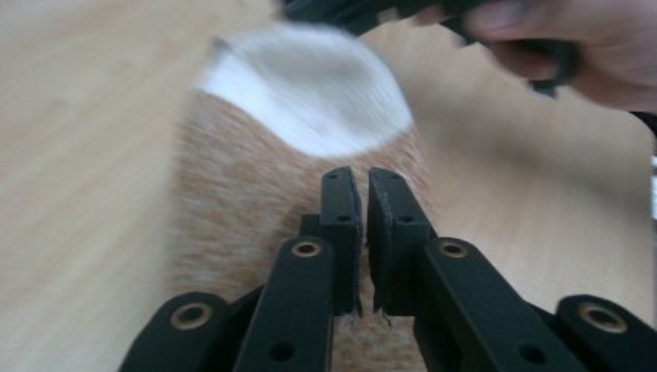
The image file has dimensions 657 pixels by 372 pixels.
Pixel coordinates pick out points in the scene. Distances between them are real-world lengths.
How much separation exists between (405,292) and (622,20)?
134 millimetres

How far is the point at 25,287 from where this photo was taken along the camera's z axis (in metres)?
0.14

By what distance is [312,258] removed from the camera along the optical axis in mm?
67

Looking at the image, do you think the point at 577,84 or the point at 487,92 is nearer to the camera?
the point at 577,84

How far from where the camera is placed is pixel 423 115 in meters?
0.24

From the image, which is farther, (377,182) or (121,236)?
(121,236)

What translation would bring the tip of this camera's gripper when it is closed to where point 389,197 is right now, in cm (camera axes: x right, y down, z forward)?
(0.6, -0.5, -2.9)

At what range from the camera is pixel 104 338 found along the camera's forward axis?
0.14 metres

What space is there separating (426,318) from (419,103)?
0.679 ft

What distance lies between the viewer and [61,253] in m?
0.15

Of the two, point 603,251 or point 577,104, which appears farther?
point 577,104

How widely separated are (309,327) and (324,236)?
2.7 centimetres

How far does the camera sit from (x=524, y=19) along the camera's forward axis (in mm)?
129

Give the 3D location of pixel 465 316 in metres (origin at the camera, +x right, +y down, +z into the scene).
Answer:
(0.022, 0.021, 0.053)

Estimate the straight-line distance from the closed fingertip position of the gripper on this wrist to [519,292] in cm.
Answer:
12.0

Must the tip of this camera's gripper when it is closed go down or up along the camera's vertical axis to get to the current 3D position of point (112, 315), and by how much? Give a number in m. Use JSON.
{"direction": "down", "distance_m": 0.047}

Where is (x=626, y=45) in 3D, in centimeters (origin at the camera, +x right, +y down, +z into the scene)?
(11.5, -5.4, 12.9)

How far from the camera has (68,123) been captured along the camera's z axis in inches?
7.65

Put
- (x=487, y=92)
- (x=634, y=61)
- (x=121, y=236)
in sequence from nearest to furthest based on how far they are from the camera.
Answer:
1. (x=634, y=61)
2. (x=121, y=236)
3. (x=487, y=92)

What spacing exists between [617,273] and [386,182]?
186mm

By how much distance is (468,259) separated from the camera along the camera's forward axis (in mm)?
67

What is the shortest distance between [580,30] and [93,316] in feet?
0.75

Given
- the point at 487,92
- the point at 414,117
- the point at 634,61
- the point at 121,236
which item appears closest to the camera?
the point at 634,61

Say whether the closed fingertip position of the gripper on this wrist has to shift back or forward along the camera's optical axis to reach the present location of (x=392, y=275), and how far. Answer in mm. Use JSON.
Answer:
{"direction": "back", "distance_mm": 38}

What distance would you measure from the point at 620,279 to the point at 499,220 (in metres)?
0.07

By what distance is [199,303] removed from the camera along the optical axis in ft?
0.19

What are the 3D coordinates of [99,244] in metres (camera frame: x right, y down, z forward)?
(-0.108, 0.027, 0.158)
